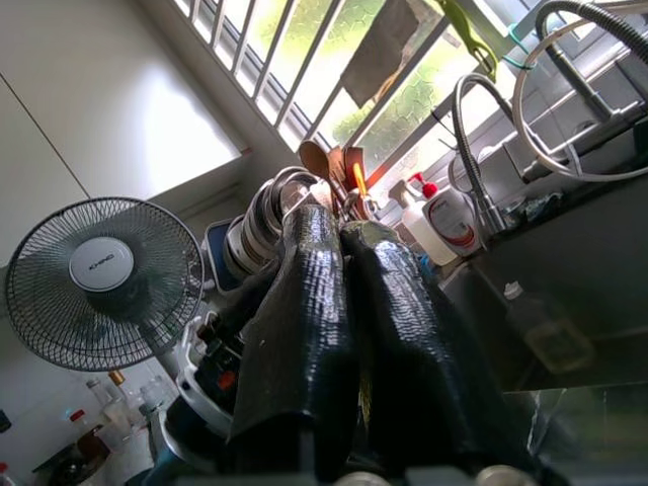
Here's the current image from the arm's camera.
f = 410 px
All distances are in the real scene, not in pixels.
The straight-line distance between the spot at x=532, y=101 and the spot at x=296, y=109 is 70.0 centimetres.
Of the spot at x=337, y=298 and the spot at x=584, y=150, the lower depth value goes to the spot at x=337, y=298.
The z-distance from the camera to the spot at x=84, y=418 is 100.4 centimetres.
